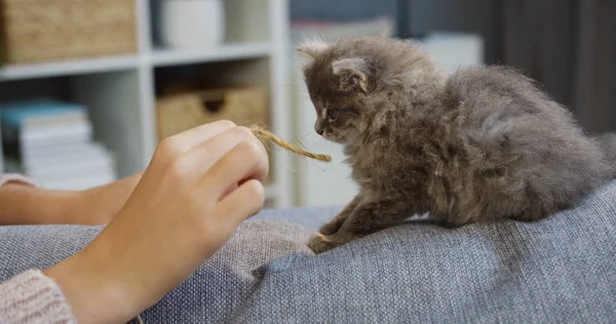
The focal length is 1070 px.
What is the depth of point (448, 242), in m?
1.381
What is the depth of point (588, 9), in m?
3.074
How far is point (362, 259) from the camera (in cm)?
136.4
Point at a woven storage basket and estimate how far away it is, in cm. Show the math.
Position in the image: (213, 110)
Endpoints: (157, 113), (268, 106)
Apparent size = sqrt((268 - 157)^2 + (113 - 106)^2) = 111 px
True size: about 30.0 cm
Depth = focal length * true size / apparent size = 1070 * 30.0 / 111 = 289.2 cm
